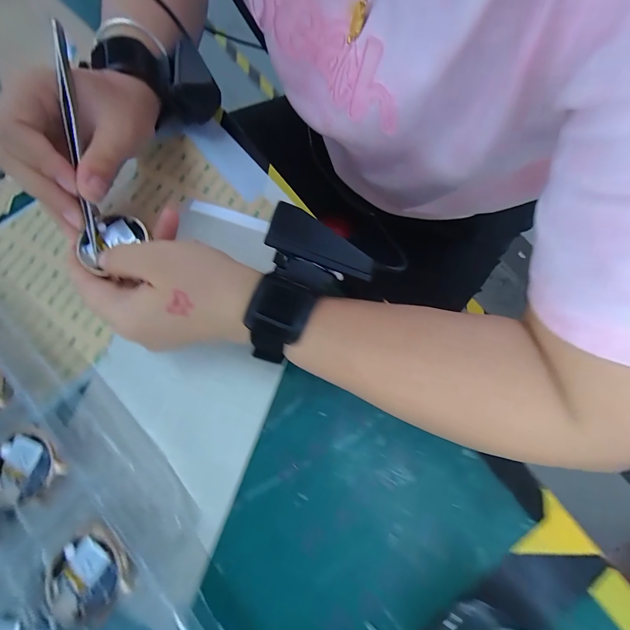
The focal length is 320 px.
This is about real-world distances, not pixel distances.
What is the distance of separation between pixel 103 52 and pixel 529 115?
0.29 m

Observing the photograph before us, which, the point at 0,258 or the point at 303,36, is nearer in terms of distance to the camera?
the point at 303,36

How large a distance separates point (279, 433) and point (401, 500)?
9.0 cm

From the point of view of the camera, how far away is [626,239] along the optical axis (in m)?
0.12

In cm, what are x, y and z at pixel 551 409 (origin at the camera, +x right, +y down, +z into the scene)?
(11.4, 4.6, 15.6)

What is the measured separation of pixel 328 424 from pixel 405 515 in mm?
74

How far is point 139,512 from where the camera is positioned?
0.21 m

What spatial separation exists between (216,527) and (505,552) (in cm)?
18.0

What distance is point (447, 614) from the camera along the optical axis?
190mm

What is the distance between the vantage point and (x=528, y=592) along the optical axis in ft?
0.62

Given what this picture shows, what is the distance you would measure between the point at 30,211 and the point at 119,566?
0.29 metres

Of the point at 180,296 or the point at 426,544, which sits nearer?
the point at 180,296

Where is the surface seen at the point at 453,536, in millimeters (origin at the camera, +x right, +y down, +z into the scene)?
(87, 138, 203)

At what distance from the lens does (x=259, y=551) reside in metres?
0.21

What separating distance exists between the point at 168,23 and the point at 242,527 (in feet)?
1.31

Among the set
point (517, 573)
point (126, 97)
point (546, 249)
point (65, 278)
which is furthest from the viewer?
point (65, 278)

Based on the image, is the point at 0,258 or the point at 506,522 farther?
the point at 0,258

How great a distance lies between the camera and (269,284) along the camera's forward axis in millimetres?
182

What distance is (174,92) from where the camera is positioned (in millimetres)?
257

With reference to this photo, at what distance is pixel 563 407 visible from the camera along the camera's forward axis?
0.504 ft

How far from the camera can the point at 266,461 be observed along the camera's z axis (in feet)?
0.73

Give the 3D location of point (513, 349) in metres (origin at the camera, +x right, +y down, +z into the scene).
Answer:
(0.104, 0.018, 0.171)

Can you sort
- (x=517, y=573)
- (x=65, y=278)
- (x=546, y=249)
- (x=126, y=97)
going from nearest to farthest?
(x=546, y=249), (x=517, y=573), (x=126, y=97), (x=65, y=278)
